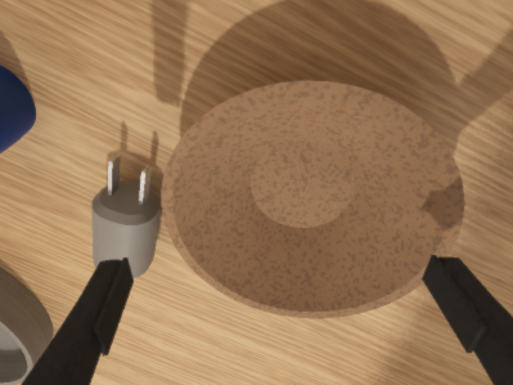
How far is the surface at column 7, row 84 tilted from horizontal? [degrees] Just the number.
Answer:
83
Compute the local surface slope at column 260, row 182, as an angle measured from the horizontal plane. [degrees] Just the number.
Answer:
0
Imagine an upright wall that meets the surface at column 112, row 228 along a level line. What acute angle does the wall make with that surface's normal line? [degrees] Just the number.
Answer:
1
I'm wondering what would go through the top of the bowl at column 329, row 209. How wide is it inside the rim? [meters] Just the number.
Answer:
0.09
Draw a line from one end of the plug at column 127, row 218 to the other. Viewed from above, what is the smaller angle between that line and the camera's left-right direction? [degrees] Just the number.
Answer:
74
